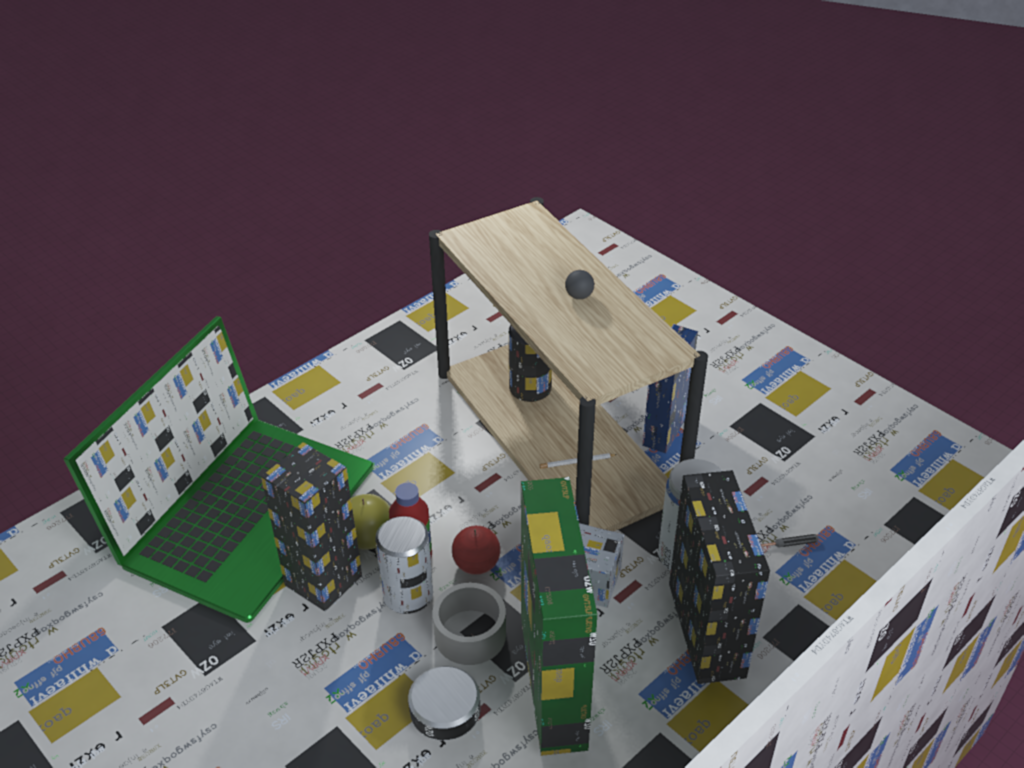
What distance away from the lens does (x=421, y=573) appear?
1484mm

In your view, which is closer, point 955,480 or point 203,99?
point 955,480

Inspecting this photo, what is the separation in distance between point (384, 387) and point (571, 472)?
1.144ft

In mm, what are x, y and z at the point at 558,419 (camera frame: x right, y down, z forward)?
(70, 53, 1776)

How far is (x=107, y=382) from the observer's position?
2809 millimetres

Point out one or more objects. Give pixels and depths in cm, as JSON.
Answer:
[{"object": "ball", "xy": [579, 284], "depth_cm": 154.9}]

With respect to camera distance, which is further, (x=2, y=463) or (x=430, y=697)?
(x=2, y=463)

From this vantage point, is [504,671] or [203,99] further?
[203,99]

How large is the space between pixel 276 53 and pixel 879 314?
2.261 m

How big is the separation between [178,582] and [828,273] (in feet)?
6.821

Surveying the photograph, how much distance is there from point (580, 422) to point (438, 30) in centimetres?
304.9

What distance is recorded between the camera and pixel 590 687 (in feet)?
4.241

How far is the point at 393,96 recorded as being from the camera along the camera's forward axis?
383.0 cm

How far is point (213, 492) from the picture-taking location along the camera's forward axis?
167.3cm

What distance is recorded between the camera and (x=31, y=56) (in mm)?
4059

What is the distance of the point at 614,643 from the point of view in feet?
4.897

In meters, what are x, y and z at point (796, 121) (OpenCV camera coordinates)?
(0.889, -0.820, 3.691)

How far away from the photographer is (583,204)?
132.10 inches
